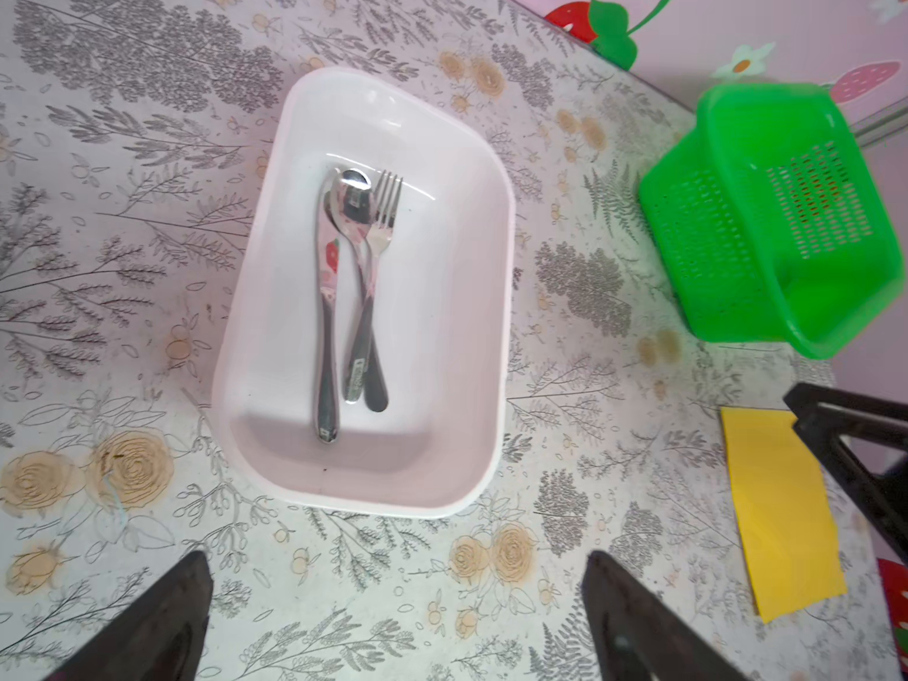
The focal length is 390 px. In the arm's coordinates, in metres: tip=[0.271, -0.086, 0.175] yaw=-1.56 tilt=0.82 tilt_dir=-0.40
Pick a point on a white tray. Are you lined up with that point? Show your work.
White tray: pixel (438, 355)
Going straight down, the gripper lands at: (287, 507)
Error right in the picture ≈ 0.107 m
Error up in the picture ≈ 0.100 m
Picture right, in the arm's axes = (cos(yaw), sin(yaw)) = (cos(-1.56), sin(-1.56)) = (0.011, -1.000)
Picture up, in the arm's axes = (-sin(yaw), cos(yaw)) = (1.000, 0.011)
Move = error right · picture right + error up · picture up = 0.107 · (0.011, -1.000) + 0.100 · (1.000, 0.011) = (0.101, -0.106) m
Goal = tip + move = (0.271, -0.086) + (0.101, -0.106) = (0.372, -0.192) m
Distance to move = √(0.101² + (-0.106)²) = 0.146 m
Lined up (within 0.02 m)? 0.146 ≥ 0.02, so no
